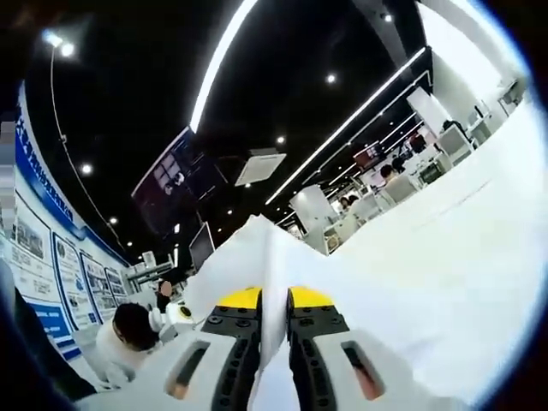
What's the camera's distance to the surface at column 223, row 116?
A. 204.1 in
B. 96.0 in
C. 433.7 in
B.
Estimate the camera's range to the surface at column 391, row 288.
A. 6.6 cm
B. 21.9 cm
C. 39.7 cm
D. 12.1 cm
B.
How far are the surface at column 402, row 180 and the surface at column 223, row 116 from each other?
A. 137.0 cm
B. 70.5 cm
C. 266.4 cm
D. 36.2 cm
C.
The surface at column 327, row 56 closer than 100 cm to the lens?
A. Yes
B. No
B.
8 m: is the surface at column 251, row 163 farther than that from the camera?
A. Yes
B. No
B.
